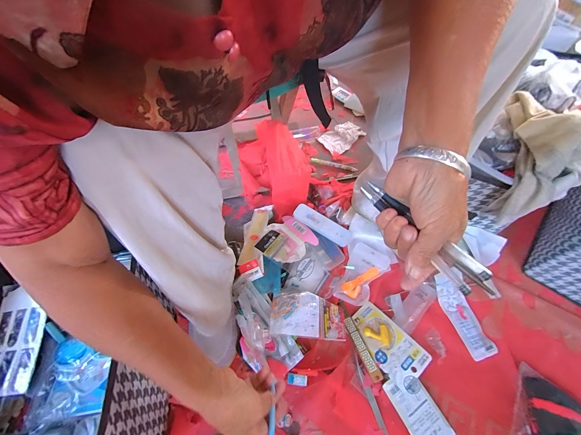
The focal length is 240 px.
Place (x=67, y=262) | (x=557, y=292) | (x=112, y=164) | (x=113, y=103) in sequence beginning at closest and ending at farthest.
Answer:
1. (x=113, y=103)
2. (x=112, y=164)
3. (x=67, y=262)
4. (x=557, y=292)

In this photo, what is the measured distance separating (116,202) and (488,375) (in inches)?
24.26

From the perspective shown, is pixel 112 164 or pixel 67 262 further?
pixel 67 262

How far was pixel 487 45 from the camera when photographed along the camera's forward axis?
0.186 metres

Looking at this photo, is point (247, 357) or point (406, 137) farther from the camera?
point (247, 357)

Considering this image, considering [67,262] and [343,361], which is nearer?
[67,262]

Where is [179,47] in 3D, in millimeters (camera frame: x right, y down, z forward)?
(-59, -91, 131)

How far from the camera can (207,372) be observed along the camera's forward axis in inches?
11.00

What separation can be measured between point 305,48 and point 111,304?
0.995 feet

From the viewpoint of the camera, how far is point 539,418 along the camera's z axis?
39.1 cm

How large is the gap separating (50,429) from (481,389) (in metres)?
0.703

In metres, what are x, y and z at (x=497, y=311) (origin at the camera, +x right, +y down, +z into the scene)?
(0.409, 0.187, 0.484)

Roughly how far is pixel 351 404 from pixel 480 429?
8.20 inches

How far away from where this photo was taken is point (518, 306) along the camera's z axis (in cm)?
49.2

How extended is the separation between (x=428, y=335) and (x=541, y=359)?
194mm

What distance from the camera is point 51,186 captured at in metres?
0.156

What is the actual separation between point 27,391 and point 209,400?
36.7 centimetres

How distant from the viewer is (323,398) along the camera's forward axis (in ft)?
1.373

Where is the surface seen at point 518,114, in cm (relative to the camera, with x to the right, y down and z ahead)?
(36.9, -16.6, 39.6)

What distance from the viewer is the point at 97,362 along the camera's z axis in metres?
0.418

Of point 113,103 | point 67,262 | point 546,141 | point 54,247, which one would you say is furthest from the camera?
point 546,141

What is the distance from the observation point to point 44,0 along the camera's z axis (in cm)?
9.2

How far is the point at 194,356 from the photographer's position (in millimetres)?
279
